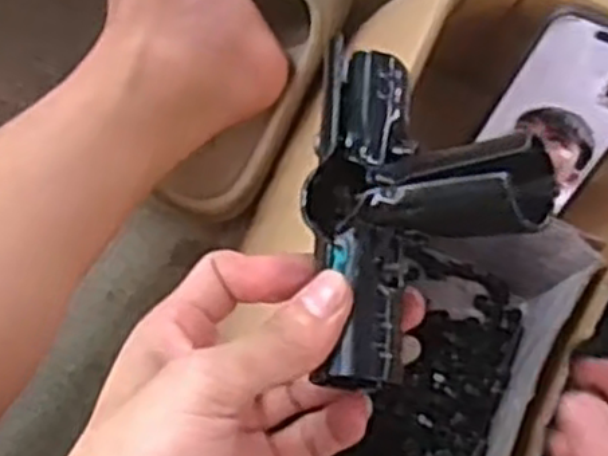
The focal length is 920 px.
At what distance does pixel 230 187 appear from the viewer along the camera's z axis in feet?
1.878

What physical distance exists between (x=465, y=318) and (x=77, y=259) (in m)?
0.259

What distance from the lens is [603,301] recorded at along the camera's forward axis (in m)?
0.517

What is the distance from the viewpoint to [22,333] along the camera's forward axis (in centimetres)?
41.8

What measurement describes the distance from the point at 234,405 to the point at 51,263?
0.174 metres

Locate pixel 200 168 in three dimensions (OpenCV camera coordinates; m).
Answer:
(-0.065, -0.037, 0.565)

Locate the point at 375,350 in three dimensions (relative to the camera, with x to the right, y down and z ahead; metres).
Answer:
(0.023, 0.041, 0.325)

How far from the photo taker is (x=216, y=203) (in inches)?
22.33

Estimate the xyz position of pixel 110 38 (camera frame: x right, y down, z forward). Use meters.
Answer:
(-0.108, -0.107, 0.500)

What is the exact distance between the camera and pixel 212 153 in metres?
0.570

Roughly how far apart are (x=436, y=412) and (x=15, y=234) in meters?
0.272

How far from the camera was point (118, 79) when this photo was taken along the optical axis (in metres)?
0.486

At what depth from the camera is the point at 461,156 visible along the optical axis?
321mm

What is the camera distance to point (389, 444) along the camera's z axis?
0.545m

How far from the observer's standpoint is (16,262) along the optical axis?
41.5 centimetres
